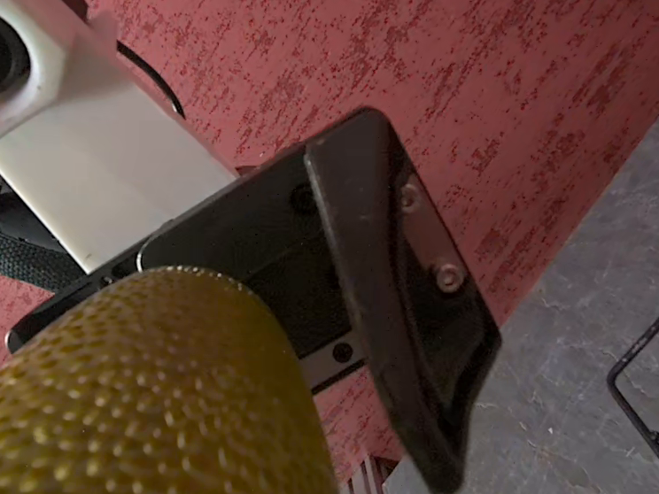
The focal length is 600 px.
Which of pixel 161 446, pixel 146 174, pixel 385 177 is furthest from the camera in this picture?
pixel 146 174

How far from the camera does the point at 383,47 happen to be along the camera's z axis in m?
0.64

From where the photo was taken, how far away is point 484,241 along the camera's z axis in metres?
0.73

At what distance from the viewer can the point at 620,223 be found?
0.60 meters

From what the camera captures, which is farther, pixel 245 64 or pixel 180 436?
pixel 245 64

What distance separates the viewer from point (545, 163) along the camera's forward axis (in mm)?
706

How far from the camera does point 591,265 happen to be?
2.007 feet

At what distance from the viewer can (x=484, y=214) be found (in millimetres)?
719

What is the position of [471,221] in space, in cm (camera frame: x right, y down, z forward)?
(17.3, -3.0, 72.1)

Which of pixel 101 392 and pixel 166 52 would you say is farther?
pixel 166 52

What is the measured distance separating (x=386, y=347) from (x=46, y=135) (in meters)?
0.10

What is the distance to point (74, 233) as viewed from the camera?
165 mm

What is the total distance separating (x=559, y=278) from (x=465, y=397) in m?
0.57

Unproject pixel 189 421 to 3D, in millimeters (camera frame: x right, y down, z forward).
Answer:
(-17, 20, 75)

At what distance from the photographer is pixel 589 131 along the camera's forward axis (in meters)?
0.70

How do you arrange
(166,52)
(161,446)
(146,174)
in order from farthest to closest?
(166,52), (146,174), (161,446)

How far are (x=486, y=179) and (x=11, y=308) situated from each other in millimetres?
574

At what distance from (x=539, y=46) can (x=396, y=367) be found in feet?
2.15

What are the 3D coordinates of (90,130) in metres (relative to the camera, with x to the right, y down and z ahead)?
(-0.060, -0.028, 0.150)

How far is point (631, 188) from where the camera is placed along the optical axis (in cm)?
61.3

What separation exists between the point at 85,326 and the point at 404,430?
4.7 cm

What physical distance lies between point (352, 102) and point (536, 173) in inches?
9.35

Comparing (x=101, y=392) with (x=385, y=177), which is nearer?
(x=101, y=392)
